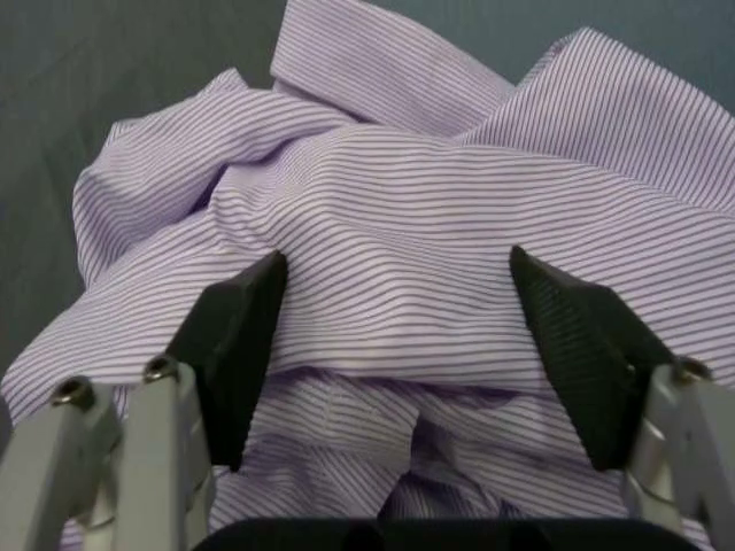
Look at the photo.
- Which of these is closer to the viewer: the shirt @ (379,172) or the spot at (41,38)?
- The shirt @ (379,172)
- does the spot at (283,142) exceed 23 centimetres in distance from the camera
Yes or no?
- No
- which is deeper the spot at (87,138) or the spot at (193,45)
- The spot at (193,45)
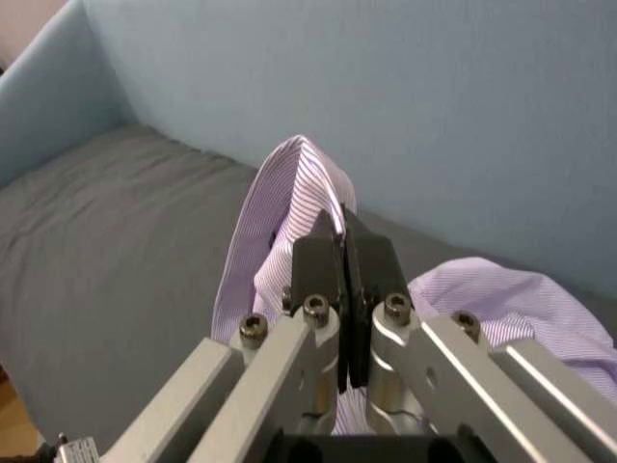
- Which of these is closer to the viewer: the spot at (105,261) or the spot at (477,41)?
- The spot at (477,41)
- does the spot at (403,385) exceed 3.8 centimetres in distance from the camera
Yes or no?
- Yes
- which is deeper the spot at (151,179) or the spot at (38,367)
- The spot at (151,179)
